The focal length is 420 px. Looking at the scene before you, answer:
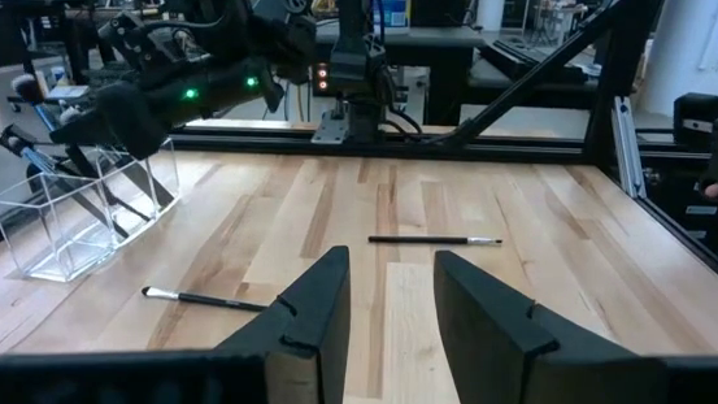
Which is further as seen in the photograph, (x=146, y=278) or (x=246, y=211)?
(x=246, y=211)

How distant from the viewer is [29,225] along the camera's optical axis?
45.2 cm

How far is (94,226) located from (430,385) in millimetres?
368

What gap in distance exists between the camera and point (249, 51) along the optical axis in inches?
15.82

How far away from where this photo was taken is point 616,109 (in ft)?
1.952

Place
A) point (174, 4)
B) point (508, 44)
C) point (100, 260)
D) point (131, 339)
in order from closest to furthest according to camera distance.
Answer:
point (131, 339) → point (174, 4) → point (100, 260) → point (508, 44)

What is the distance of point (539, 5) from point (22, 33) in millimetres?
4575

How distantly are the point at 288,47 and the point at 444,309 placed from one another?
0.395m

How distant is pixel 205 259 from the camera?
16.34 inches

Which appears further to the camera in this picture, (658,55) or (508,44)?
(658,55)

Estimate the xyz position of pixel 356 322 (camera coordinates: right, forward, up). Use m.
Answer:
(-0.002, 0.340, -0.097)

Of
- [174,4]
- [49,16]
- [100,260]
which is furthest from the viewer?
[49,16]

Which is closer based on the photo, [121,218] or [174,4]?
[174,4]

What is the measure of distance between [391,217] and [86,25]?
4161 mm

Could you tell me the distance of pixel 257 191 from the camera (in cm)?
55.1

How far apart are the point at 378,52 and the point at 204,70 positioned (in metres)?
0.288

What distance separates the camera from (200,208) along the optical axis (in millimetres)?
509

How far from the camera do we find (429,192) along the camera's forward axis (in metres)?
0.553

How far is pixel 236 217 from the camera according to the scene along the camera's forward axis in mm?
490

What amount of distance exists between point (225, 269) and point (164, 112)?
0.159 m

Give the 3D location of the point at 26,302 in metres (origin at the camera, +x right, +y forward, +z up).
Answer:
(-0.282, 0.356, -0.085)

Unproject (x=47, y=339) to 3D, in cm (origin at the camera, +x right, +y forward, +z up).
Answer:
(-23.7, 31.9, -10.5)

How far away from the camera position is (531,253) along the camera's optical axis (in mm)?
430
